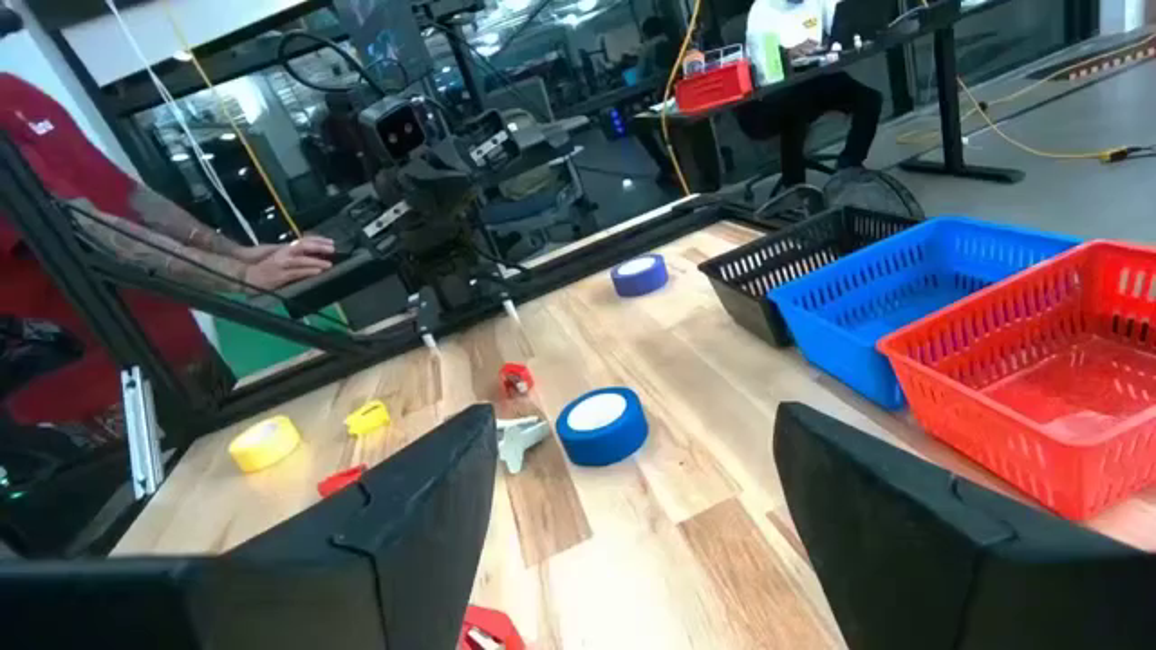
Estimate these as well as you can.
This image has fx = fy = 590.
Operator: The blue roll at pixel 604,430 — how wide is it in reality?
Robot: ~0.059 meters
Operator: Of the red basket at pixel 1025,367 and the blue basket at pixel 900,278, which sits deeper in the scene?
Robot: the blue basket
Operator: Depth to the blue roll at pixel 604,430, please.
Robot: ~0.390 meters
